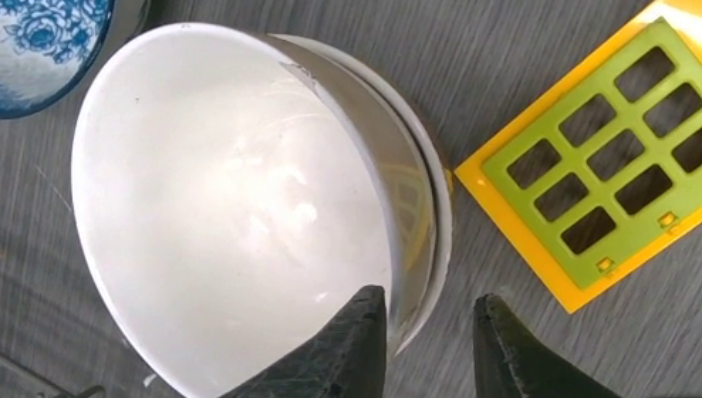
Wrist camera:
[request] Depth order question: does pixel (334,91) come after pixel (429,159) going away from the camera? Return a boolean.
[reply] false
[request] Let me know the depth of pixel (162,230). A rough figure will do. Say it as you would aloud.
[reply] two hundred nine millimetres
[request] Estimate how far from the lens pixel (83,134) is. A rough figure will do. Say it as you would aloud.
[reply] one hundred eighty-four millimetres
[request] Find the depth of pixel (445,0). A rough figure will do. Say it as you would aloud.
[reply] two hundred thirty millimetres
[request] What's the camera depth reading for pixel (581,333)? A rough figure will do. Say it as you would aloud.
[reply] two hundred thirty-one millimetres
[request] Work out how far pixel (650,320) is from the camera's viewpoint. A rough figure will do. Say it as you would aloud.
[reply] two hundred twenty millimetres
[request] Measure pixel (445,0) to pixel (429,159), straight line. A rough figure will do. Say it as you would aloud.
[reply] eighty-three millimetres
